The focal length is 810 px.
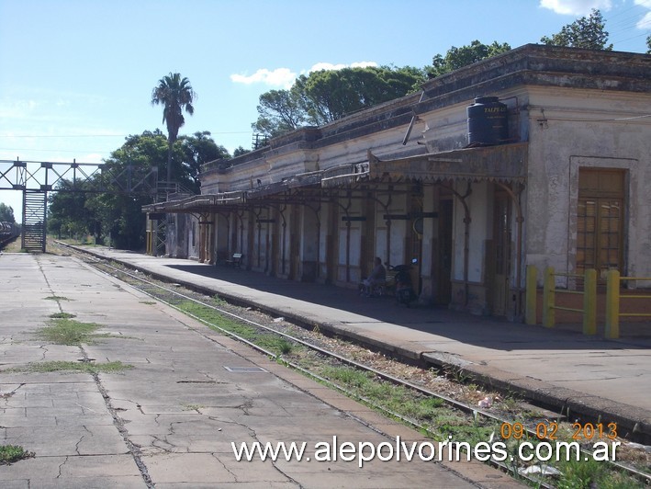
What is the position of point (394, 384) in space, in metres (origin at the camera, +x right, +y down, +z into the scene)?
(0.93, 1.90, 10.91)

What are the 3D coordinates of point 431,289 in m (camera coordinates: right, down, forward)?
(2.69, 1.16, 20.52)

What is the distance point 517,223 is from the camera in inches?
652

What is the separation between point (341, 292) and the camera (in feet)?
84.0

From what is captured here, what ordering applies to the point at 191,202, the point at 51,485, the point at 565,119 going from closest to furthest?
the point at 51,485 < the point at 565,119 < the point at 191,202

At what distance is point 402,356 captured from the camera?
12.8 metres

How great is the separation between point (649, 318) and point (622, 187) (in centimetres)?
282

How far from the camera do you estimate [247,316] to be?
1998 cm

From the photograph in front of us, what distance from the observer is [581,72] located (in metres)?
16.6

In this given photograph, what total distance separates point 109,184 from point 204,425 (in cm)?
6318

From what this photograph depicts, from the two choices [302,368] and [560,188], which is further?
[560,188]

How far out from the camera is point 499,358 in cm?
1185

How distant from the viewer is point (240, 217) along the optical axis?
41654 millimetres

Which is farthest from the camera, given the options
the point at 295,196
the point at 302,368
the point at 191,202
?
the point at 191,202

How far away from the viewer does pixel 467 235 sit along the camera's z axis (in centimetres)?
1867

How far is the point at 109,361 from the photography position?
1133 cm

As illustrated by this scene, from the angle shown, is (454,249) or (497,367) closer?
(497,367)

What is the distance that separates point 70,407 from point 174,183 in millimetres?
59811

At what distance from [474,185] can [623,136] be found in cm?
337

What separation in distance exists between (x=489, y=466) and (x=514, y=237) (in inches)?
412

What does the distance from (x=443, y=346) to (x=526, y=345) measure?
4.71ft

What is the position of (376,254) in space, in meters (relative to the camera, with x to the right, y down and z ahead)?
(1.56, 0.30, 24.94)
